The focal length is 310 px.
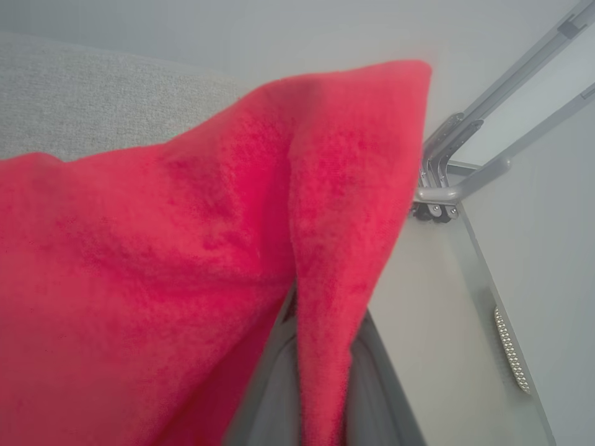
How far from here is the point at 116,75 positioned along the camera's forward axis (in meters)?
0.25

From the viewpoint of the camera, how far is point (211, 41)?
1.612 ft

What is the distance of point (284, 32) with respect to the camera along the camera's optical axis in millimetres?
492

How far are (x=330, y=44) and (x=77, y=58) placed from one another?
0.39 m

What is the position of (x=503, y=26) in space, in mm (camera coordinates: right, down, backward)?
(346, -331, -505)

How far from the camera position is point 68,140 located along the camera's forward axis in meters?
0.20

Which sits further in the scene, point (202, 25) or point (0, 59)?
point (202, 25)

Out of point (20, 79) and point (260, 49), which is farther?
point (260, 49)

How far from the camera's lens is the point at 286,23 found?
482mm

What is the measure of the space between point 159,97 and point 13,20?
0.38m

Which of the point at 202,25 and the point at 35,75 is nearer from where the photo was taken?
the point at 35,75

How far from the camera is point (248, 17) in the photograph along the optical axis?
470 millimetres

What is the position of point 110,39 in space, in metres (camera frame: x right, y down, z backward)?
(-0.270, -0.265, -0.473)

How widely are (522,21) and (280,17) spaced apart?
40.3 centimetres

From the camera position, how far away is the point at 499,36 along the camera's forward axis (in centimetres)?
52.1

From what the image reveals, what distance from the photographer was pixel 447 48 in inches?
21.09

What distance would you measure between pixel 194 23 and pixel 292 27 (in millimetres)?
143
